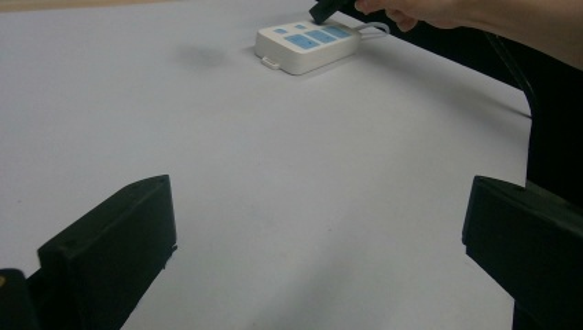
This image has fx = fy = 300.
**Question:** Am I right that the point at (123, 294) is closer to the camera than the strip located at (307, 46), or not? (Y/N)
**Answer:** Y

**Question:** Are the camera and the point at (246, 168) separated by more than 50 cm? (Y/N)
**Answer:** N

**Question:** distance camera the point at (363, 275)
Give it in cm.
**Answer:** 18 cm

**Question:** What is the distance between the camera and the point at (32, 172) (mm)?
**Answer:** 179 mm

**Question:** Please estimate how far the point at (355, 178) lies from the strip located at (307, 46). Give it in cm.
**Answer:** 19 cm

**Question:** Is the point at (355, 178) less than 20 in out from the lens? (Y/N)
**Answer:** Y

